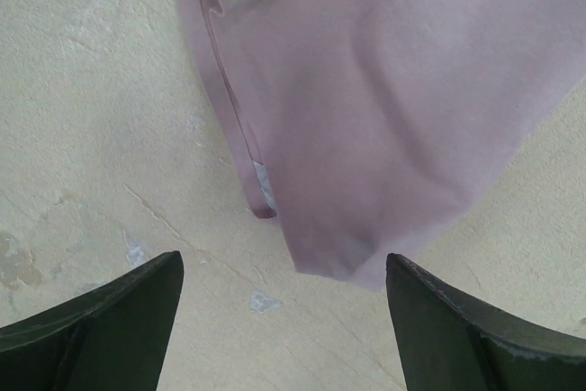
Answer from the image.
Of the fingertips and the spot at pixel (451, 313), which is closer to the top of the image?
the fingertips

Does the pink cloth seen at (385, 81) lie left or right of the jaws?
right

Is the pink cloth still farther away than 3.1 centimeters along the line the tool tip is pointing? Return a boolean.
true

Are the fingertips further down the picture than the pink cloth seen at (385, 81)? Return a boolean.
true

